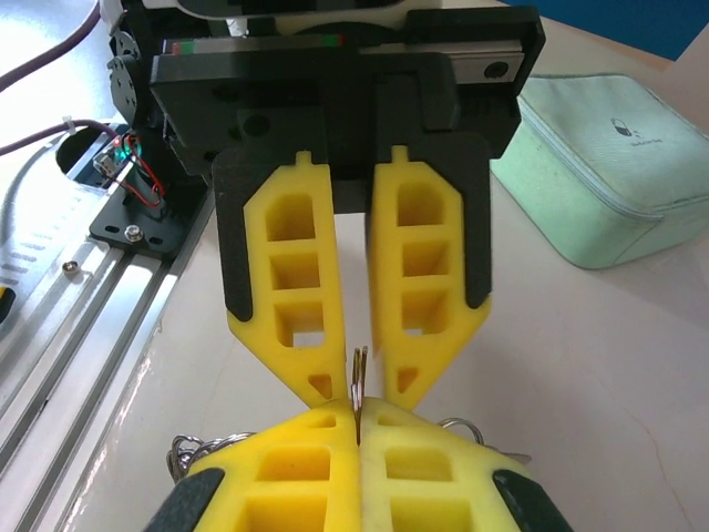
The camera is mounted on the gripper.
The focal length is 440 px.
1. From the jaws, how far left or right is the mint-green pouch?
That's 243 mm to the right.
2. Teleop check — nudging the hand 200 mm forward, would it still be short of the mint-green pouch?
Yes
